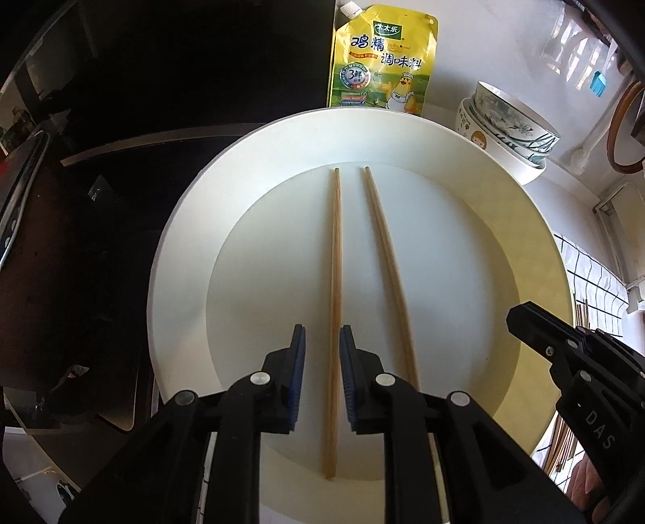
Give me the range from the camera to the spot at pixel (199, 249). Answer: 5.8in
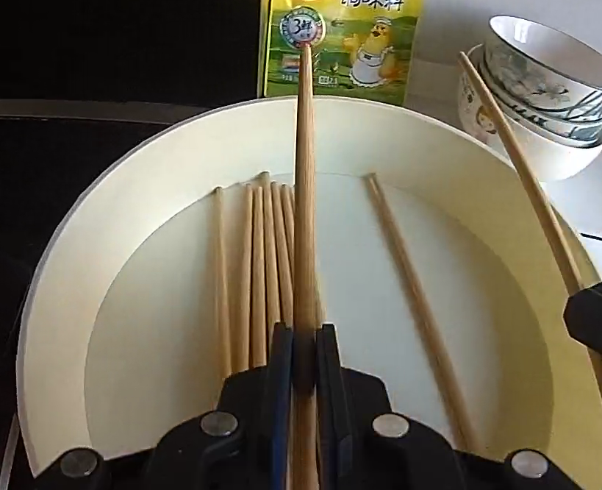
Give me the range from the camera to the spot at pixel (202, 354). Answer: 8.8in
